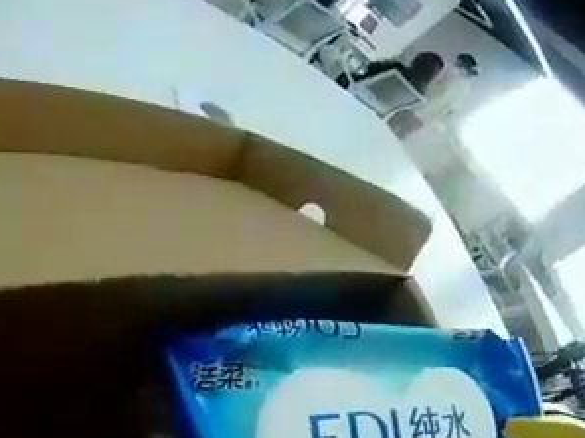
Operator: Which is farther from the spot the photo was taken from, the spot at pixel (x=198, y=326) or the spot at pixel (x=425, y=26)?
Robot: The spot at pixel (x=425, y=26)
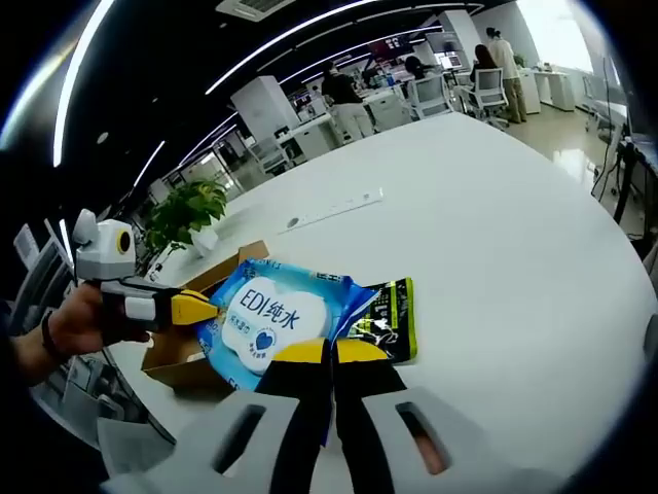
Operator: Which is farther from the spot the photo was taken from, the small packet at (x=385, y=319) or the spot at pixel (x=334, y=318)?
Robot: The small packet at (x=385, y=319)
